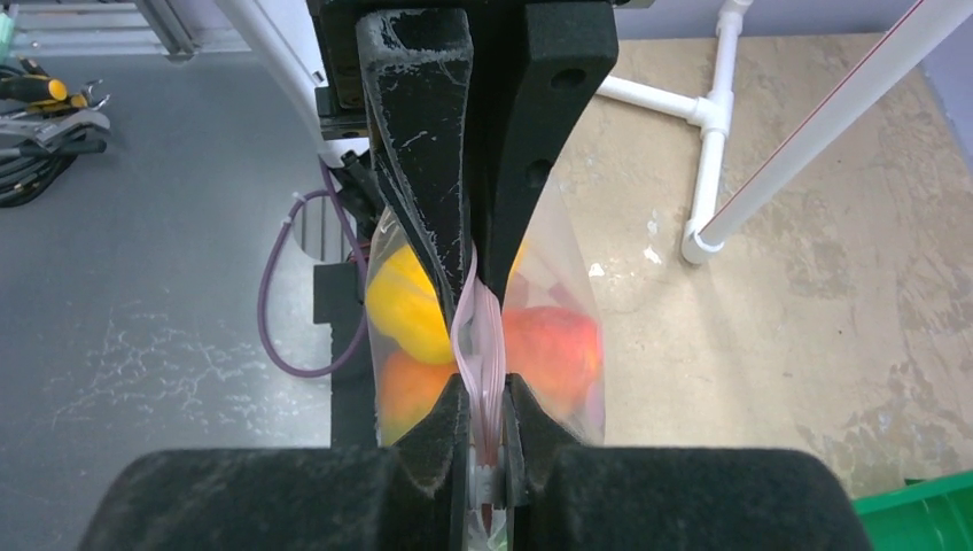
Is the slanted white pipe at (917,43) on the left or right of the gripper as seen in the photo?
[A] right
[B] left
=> [A]
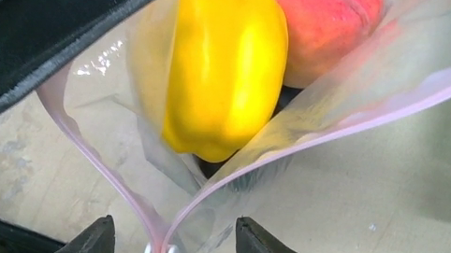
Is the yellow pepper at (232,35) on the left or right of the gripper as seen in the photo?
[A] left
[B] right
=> [B]
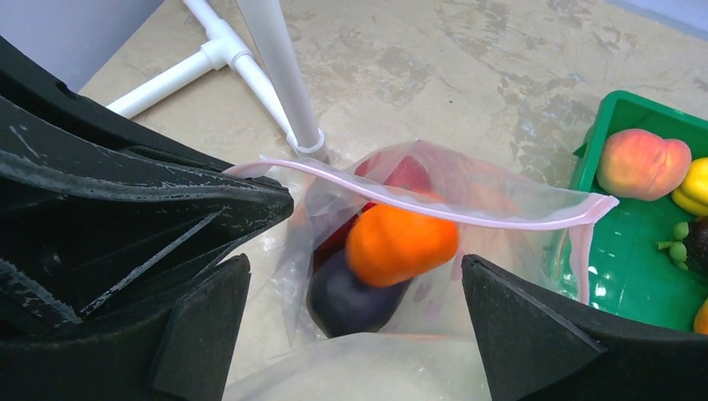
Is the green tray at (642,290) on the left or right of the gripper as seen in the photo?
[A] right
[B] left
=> [A]
